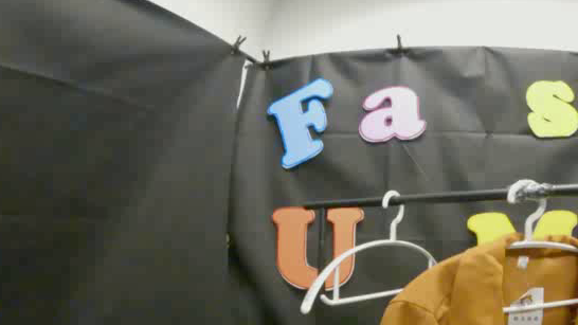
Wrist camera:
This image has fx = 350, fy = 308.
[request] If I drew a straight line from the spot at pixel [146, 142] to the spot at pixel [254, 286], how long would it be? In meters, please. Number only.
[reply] 0.614
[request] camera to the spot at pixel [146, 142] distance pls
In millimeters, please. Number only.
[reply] 957
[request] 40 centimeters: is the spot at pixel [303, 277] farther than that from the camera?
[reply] Yes.
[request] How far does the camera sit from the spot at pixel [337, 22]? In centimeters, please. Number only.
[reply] 168.3
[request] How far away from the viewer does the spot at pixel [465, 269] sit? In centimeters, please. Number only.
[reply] 32.2
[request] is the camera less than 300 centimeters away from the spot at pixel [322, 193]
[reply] Yes.
